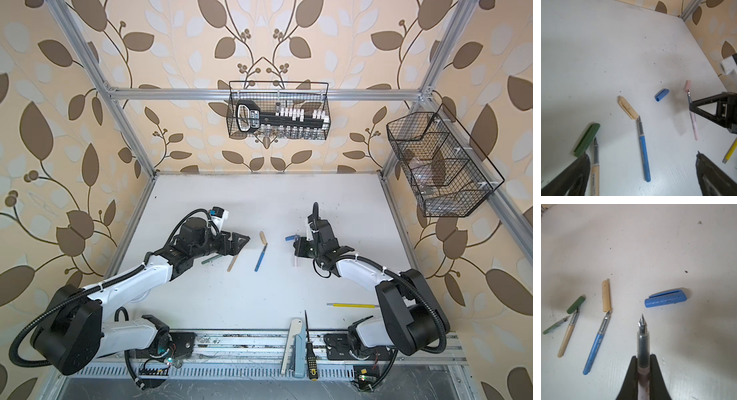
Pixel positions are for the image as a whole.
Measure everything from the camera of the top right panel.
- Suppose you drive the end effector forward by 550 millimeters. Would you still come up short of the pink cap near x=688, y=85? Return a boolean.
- False
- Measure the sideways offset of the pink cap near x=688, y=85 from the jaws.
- Right by 170 millimeters.
